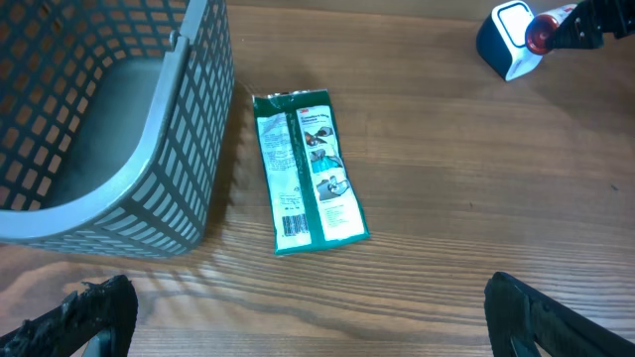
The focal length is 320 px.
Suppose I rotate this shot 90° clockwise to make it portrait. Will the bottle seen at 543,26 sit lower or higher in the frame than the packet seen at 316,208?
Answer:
lower
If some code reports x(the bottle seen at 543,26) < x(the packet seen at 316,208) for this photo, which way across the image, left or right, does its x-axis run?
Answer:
left
